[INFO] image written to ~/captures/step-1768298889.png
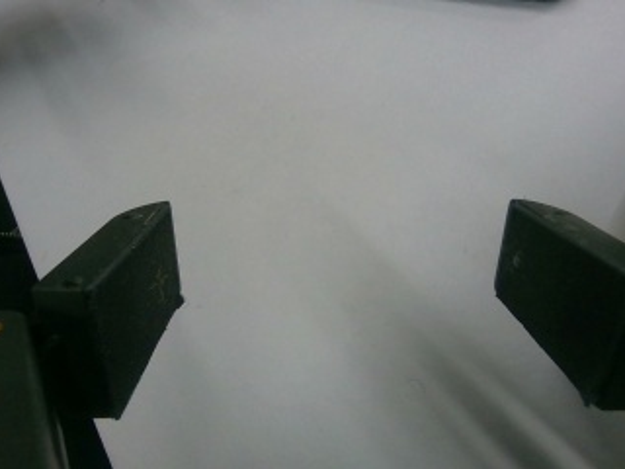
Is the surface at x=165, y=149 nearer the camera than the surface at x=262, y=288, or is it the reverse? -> The surface at x=262, y=288
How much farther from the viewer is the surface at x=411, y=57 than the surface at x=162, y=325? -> 14.1 centimeters
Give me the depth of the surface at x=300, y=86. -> 24.3 centimeters
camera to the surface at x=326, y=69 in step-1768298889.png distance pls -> 24.5 centimeters
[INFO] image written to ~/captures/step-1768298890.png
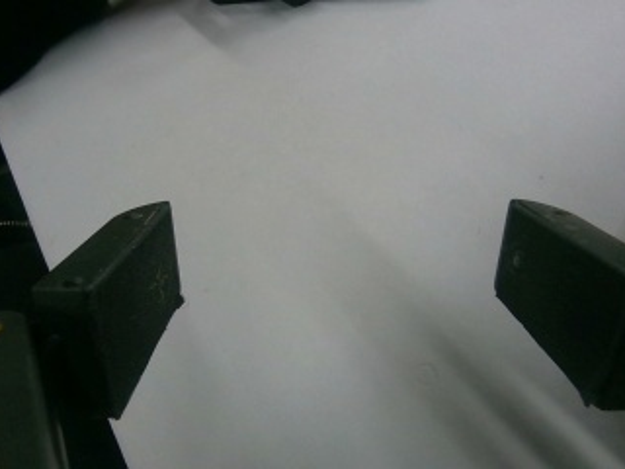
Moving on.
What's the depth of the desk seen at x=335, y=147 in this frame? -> 20.0 centimeters
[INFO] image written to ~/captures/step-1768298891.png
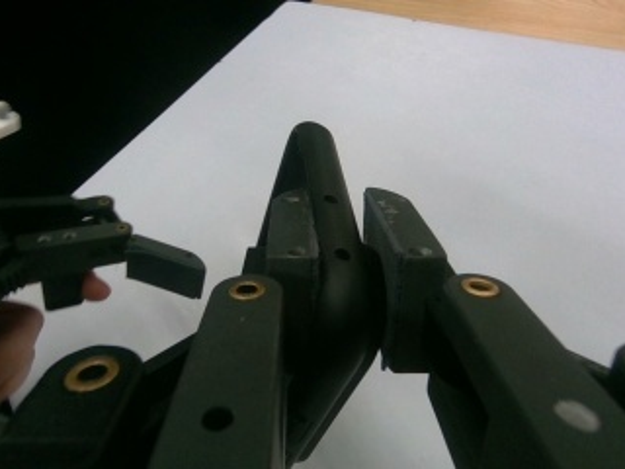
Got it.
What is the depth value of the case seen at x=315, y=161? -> 13.6 centimeters
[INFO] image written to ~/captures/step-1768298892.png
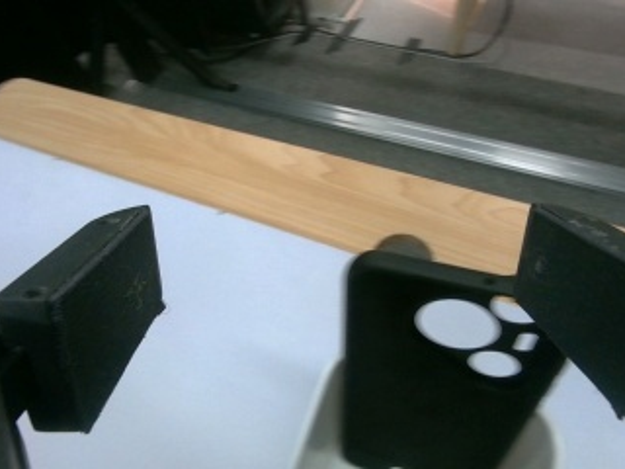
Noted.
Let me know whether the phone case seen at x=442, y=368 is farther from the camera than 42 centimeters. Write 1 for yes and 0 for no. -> 0
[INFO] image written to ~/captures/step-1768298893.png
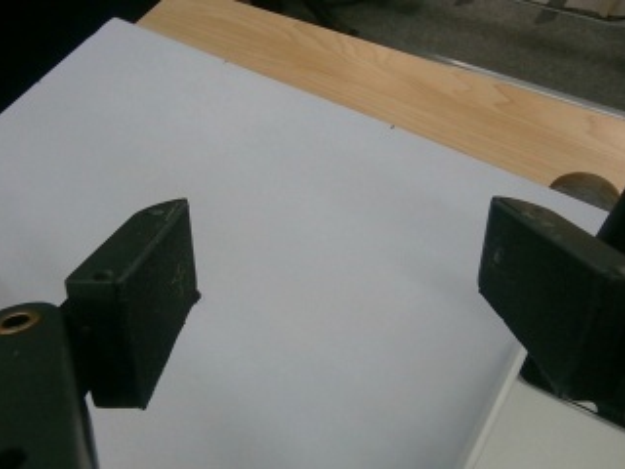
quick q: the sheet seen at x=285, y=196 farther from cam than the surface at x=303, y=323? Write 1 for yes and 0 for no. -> 1
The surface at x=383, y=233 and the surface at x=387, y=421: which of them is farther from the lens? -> The surface at x=383, y=233
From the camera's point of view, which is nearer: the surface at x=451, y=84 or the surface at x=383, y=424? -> The surface at x=383, y=424
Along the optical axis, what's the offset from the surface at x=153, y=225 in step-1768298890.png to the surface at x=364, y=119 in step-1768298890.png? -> 11.5 centimeters
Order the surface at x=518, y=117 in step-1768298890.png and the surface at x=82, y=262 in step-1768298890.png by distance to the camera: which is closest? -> The surface at x=82, y=262 in step-1768298890.png
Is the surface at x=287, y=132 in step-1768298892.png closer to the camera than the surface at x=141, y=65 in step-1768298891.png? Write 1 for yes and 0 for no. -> 0
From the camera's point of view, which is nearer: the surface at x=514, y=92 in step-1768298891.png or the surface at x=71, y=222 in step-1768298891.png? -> The surface at x=71, y=222 in step-1768298891.png
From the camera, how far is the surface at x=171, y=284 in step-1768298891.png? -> 21.3 centimeters
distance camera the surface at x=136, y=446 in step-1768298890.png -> 15.0 centimeters
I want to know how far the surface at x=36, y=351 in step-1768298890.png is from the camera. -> 6.3 centimeters
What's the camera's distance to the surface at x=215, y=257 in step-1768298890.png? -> 18.5 centimeters
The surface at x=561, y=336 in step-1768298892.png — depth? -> 8.7 centimeters
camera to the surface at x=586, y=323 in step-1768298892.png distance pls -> 8.0 centimeters
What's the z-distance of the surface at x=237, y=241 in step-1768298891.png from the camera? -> 34.1 centimeters
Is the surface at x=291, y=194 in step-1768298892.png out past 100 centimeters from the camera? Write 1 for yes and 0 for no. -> 0
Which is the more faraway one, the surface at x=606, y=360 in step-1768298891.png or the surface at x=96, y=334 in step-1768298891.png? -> The surface at x=96, y=334 in step-1768298891.png
